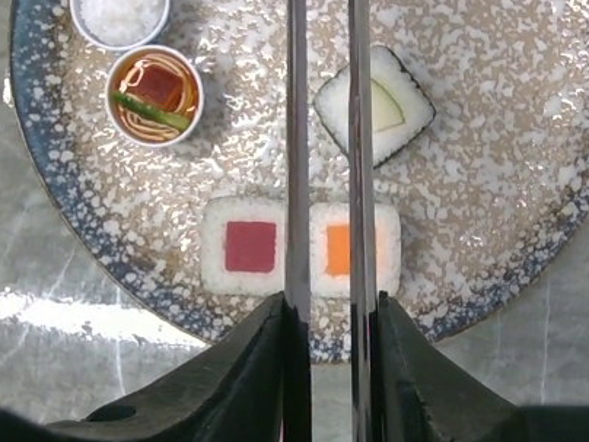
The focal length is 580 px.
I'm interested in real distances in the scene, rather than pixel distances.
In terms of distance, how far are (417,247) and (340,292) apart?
4.4cm

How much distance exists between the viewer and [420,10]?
0.255 m

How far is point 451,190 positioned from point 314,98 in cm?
7.5

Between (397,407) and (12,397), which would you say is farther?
(12,397)

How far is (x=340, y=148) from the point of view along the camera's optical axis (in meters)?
0.251

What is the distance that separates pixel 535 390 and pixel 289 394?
0.587ft

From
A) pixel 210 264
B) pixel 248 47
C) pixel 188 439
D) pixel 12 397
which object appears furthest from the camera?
pixel 12 397

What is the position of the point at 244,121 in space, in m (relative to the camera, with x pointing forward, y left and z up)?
(0.266, 0.022, 0.045)

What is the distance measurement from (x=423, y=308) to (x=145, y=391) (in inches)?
7.13

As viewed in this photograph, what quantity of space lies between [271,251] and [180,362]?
0.084 meters

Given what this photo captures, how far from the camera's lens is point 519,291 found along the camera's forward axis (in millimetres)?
236

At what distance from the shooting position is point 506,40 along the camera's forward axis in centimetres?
25.0

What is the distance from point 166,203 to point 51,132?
5.9 cm

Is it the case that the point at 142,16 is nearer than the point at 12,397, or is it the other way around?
the point at 142,16

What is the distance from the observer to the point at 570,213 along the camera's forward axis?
0.236 m

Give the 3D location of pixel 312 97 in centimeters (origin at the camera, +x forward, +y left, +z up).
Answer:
(26.2, -0.9, 5.6)

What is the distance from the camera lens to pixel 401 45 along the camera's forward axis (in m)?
0.257

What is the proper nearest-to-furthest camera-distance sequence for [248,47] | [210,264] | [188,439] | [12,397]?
[188,439]
[210,264]
[248,47]
[12,397]

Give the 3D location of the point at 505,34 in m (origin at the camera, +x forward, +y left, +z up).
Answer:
(0.250, -0.094, 0.084)

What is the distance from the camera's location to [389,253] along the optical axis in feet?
0.775

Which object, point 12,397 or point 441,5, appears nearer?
point 441,5

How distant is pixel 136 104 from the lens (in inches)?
9.79

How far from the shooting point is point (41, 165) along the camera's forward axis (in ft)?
0.871
